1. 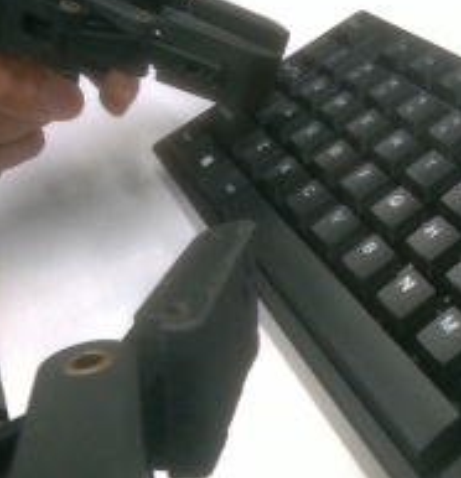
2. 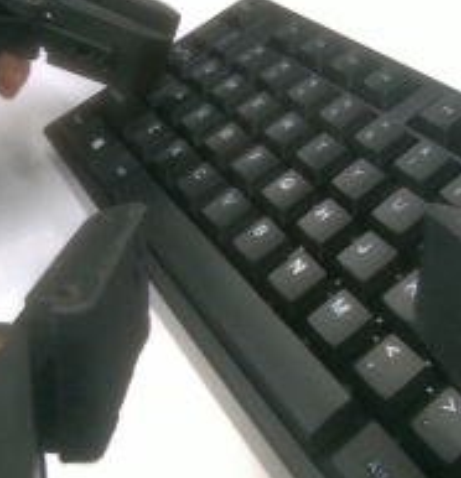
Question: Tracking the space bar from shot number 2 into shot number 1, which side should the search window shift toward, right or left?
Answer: right

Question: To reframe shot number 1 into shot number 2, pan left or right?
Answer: right

